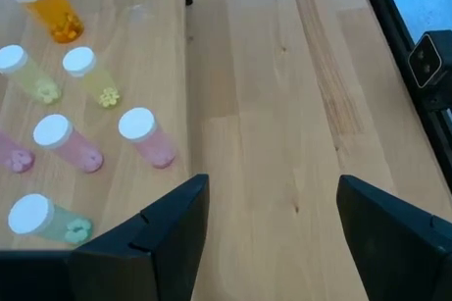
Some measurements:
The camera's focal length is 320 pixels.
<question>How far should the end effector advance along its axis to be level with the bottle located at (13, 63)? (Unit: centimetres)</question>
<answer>Roughly 18.1 cm.</answer>
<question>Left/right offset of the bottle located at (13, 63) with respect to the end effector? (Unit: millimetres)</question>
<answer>211 mm to the left to line up with the bottle located at (13, 63).</answer>
